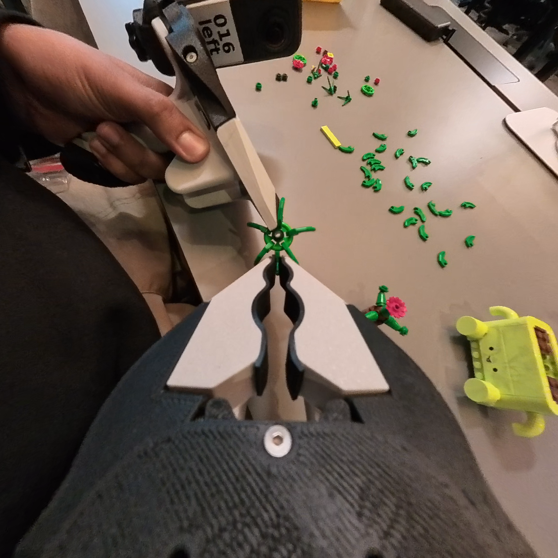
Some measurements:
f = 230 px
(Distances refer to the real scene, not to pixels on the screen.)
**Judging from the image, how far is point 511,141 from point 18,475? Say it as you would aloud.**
Six hundred one millimetres

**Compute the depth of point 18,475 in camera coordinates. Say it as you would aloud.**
Ninety-two millimetres

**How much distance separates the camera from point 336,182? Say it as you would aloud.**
Two hundred forty-eight millimetres

